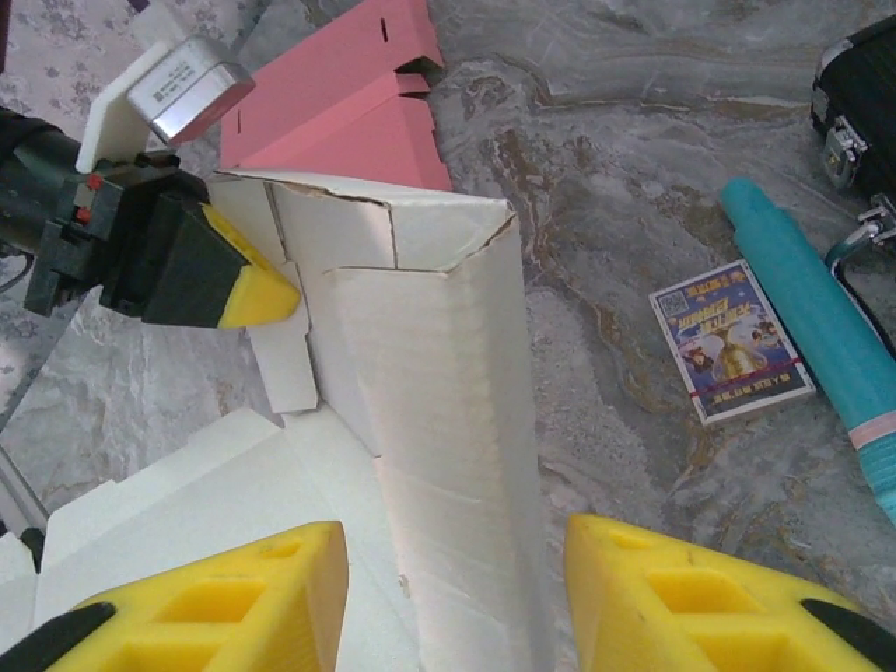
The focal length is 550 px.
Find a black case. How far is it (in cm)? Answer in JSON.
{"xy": [854, 90], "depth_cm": 28.8}
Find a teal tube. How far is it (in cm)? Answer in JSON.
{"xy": [844, 353], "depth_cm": 27.4}
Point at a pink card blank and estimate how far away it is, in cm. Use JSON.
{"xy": [333, 108], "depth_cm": 54.3}
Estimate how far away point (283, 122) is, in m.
0.573
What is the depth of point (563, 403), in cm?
36.7
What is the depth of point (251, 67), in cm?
70.7
